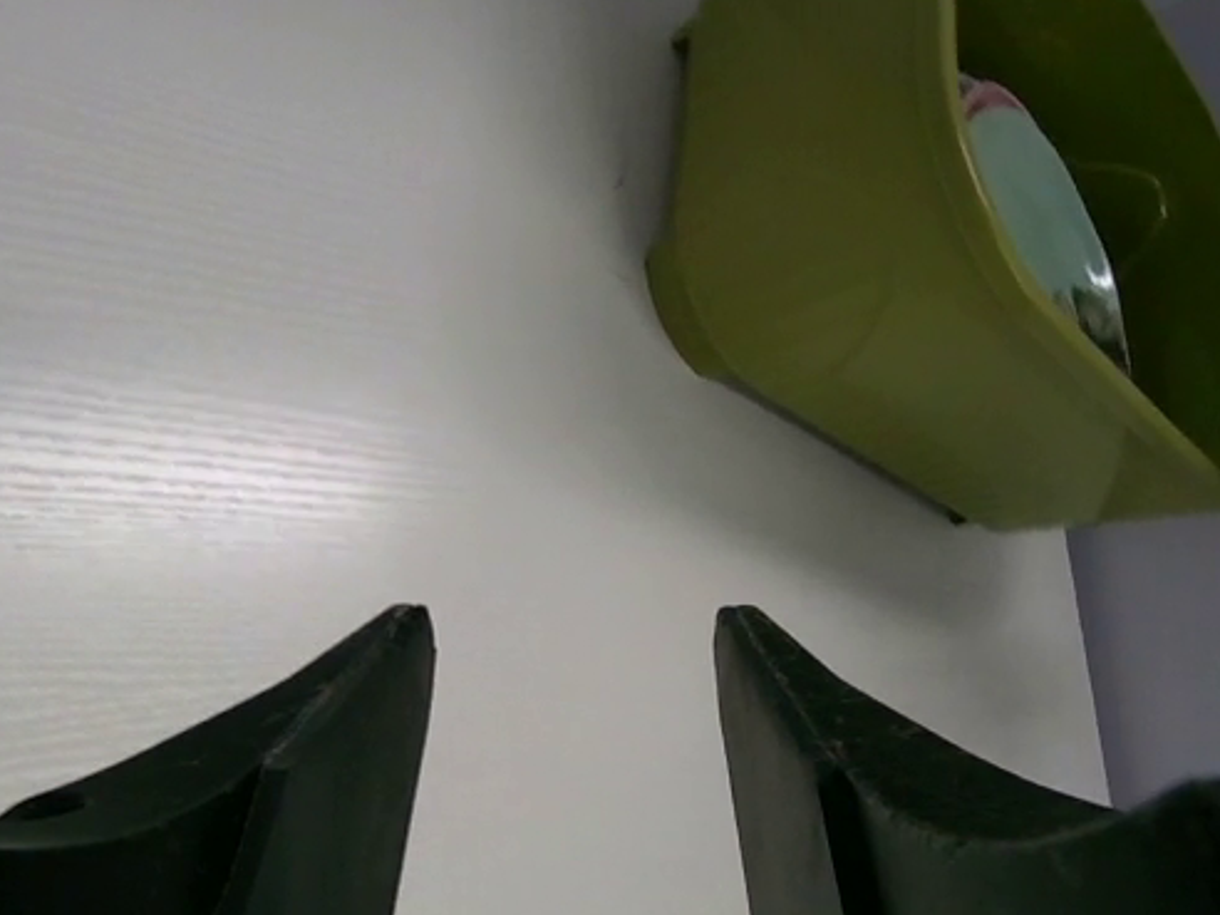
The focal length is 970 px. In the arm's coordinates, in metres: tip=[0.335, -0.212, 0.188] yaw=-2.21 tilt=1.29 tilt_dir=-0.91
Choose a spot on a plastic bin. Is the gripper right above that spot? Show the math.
Plastic bin: pixel (839, 278)
Spot straight below the gripper: (166, 709)
Gap right in the picture: about 0.204 m
Gap up in the picture: about 0.173 m
Picture right, in the arm's axes = (cos(yaw), sin(yaw)) = (cos(-2.21), sin(-2.21)) = (-0.597, -0.803)
Picture up, in the arm's axes = (-sin(yaw), cos(yaw)) = (0.803, -0.597)
Move = gap right * picture right + gap up * picture up = 0.204 * (-0.597, -0.803) + 0.173 * (0.803, -0.597) = (0.017, -0.267) m
Target = tip + move = (0.335, -0.212) + (0.017, -0.267) = (0.352, -0.479) m
Distance to move = sqrt(0.017^2 + (-0.267)^2) = 0.268 m
Lined up (within 0.02 m)? 0.268 >= 0.02, so no
